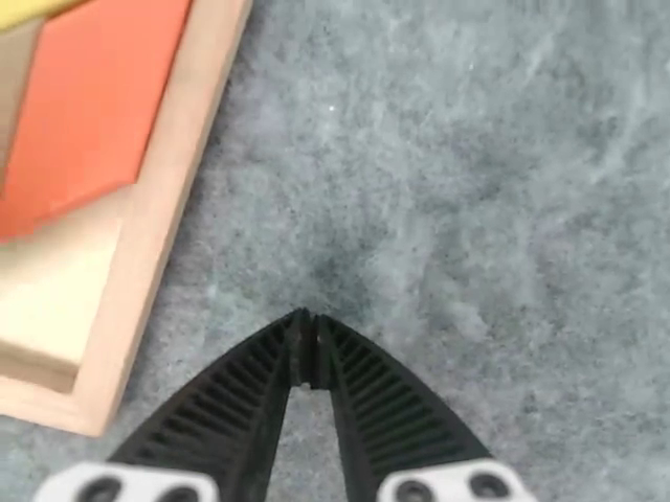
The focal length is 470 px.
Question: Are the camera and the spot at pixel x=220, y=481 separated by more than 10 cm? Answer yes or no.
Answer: No

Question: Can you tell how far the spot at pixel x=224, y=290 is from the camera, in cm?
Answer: It's 12.1 cm away.

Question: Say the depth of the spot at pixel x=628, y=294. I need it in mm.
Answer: Close to 128 mm.

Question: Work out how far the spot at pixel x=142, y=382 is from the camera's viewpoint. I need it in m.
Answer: Approximately 0.124 m.

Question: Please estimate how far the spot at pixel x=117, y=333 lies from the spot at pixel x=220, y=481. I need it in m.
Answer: Approximately 0.054 m.

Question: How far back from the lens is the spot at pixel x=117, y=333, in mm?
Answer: About 113 mm from the camera.

